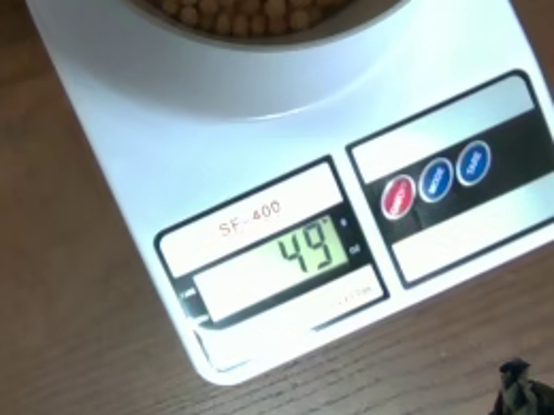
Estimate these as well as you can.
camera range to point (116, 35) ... 20cm
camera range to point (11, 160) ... 25cm
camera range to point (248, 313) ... 25cm
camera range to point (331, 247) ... 25cm
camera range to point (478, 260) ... 26cm
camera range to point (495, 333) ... 28cm
